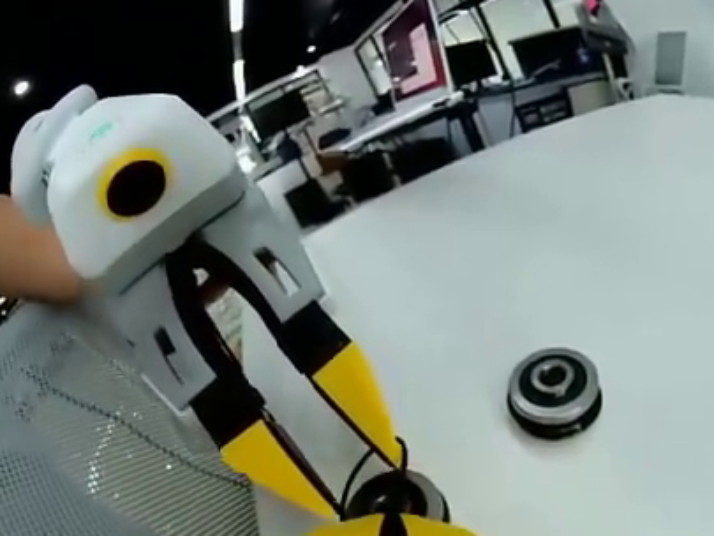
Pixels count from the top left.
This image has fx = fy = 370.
1. Estimate depth: pixel (691, 455). A rough figure will do. Use a full sentence.
The camera is separated from pixel (691, 455) by 9 centimeters.
2. Measured from the camera, is pixel (374, 461) farther than pixel (642, 388)? Yes or no?
yes
3. distance from camera to pixel (305, 300)? A rough figure will do. Use a full sentence.
The distance between the lens and pixel (305, 300) is 14 centimeters.
4. Pixel (568, 316) vs pixel (302, 489): is the first one nearer the camera? Yes or no?
no
5. Estimate the camera's range to pixel (372, 438). A rough figure will do. Use a full sentence.
The range from the camera to pixel (372, 438) is 13 centimeters.
6. What is the distance between pixel (568, 316) and pixel (691, 455), measured point to point? A rough figure will do. Use a full sentence.
distance from pixel (568, 316) to pixel (691, 455) is roughly 11 centimeters
